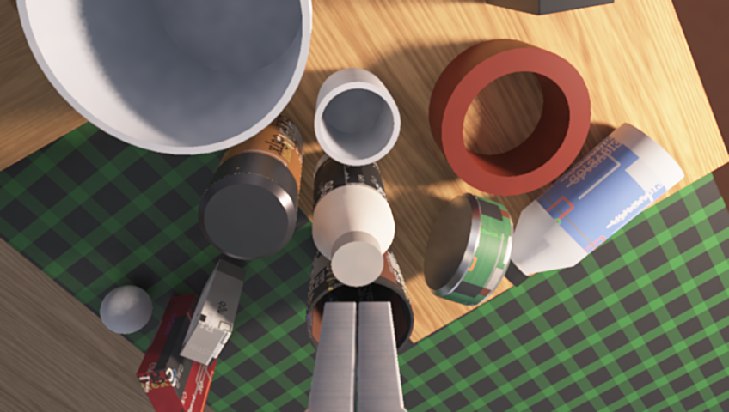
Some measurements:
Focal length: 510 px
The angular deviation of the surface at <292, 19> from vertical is 90 degrees.
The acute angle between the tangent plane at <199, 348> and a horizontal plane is 0 degrees.
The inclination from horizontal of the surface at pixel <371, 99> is 0 degrees.
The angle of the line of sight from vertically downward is 26 degrees.
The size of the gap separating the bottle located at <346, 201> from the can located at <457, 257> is 58 mm.
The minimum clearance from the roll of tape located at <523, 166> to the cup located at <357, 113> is 31 mm.
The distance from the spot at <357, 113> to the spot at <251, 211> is 148 mm.
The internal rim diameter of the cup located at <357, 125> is 49 mm.
